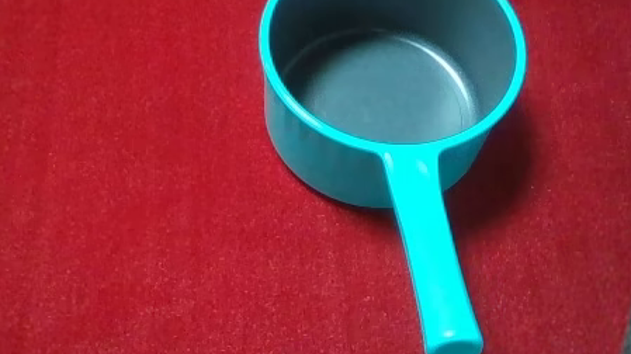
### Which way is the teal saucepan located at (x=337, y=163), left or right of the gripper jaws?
Right

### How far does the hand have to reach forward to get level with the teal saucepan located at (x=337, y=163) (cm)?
21.7 cm

